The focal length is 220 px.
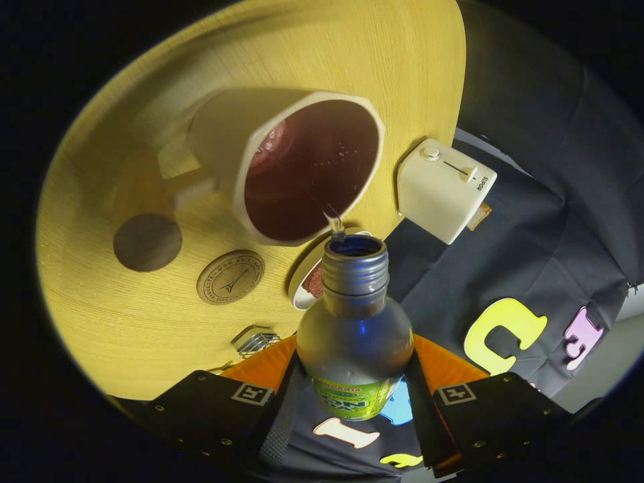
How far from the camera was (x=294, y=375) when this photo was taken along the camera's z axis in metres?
0.10

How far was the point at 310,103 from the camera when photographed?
0.213 feet

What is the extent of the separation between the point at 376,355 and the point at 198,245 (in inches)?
7.67

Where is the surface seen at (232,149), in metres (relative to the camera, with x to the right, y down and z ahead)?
(-0.034, -0.038, 0.069)

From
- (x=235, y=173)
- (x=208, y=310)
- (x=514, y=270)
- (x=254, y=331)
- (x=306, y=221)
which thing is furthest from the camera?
(x=514, y=270)

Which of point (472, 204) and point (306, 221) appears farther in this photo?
point (472, 204)

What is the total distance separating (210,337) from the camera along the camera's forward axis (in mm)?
308

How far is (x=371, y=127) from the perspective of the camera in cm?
9.4

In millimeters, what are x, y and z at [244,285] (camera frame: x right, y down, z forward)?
(-104, 64, 274)

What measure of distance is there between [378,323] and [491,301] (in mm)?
689

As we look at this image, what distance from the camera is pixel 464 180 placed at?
306 millimetres

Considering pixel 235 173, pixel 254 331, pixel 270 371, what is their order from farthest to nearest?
pixel 254 331
pixel 270 371
pixel 235 173

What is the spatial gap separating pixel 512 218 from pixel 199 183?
0.86 metres

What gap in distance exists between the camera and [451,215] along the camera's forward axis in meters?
0.35

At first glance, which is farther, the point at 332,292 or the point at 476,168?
the point at 476,168

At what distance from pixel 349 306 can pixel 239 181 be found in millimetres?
70

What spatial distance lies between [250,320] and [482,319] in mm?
660

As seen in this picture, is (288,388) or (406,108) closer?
(288,388)

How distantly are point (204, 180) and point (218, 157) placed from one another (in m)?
0.01

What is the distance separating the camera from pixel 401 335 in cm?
9.2

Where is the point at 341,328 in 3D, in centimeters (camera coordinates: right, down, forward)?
(0.7, 4.4, 9.0)

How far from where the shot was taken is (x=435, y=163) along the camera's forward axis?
1.090 ft

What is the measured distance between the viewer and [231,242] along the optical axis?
0.738 ft
